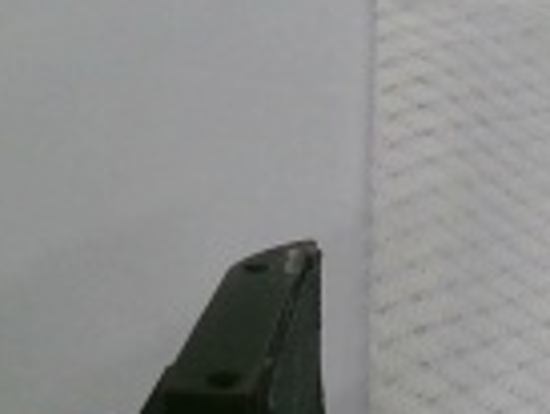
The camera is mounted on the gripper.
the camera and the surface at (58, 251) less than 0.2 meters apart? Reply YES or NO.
YES
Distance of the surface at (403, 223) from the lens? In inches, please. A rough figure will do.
6 inches
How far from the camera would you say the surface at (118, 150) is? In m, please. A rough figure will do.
0.16 meters
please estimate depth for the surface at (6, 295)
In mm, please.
148 millimeters
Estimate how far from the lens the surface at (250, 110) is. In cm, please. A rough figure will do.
17 centimeters
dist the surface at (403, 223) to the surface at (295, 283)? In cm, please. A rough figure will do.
7 centimeters
